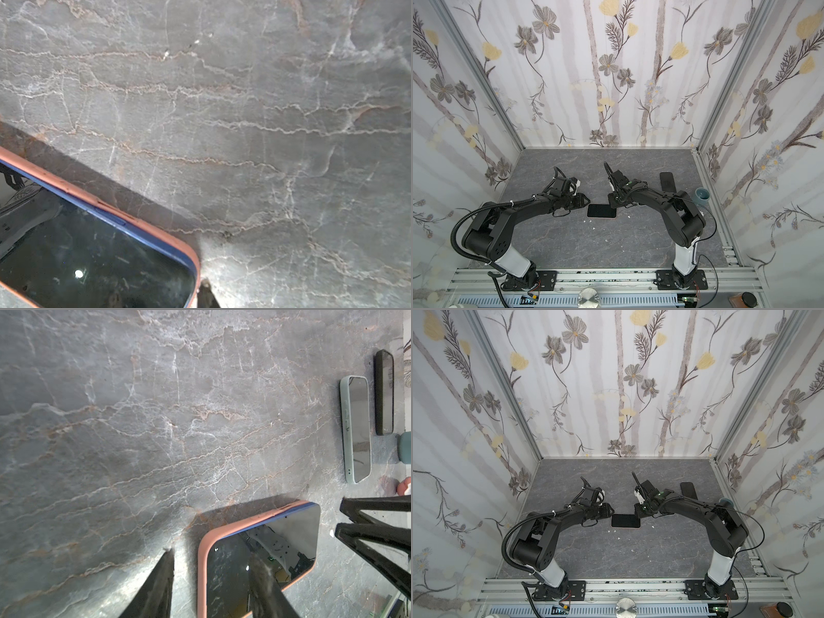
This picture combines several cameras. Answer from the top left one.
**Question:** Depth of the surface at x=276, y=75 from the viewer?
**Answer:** From where the picture was taken, the surface at x=276, y=75 is about 12.4 cm away.

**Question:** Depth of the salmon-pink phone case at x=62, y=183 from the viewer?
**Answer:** From where the picture was taken, the salmon-pink phone case at x=62, y=183 is about 12.0 cm away.

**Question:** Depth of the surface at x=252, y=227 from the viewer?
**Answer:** From where the picture was taken, the surface at x=252, y=227 is about 13.0 cm away.

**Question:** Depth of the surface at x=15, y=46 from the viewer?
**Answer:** From where the picture was taken, the surface at x=15, y=46 is about 12.7 cm away.

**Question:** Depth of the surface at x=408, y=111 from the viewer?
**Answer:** From where the picture was taken, the surface at x=408, y=111 is about 12.4 cm away.

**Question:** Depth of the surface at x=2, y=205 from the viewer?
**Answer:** From where the picture was taken, the surface at x=2, y=205 is about 12.1 cm away.

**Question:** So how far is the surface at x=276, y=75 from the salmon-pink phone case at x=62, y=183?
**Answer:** Going straight from the surface at x=276, y=75 to the salmon-pink phone case at x=62, y=183 covers 11.7 cm.

